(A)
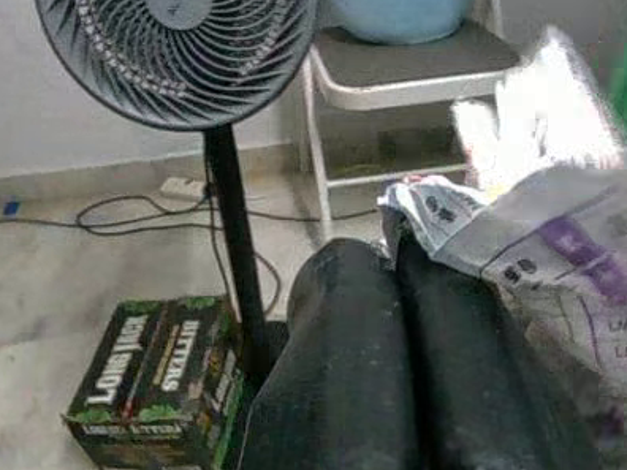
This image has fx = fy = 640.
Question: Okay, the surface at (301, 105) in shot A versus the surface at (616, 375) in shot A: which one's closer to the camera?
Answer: the surface at (616, 375) in shot A

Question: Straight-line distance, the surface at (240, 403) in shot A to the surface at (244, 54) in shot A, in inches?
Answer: about 23.1 in

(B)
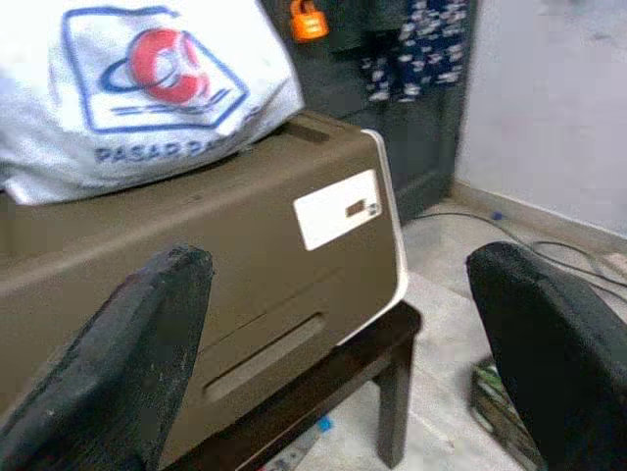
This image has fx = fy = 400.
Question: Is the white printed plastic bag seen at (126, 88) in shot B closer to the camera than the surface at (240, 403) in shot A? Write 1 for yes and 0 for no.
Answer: 1

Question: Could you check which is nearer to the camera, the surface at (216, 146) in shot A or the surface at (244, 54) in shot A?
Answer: the surface at (244, 54) in shot A

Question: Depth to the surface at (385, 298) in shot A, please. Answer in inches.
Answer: about 2.8 in

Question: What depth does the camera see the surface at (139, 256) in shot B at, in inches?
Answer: about 11.1 in

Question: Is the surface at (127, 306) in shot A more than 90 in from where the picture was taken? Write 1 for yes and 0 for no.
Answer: 0

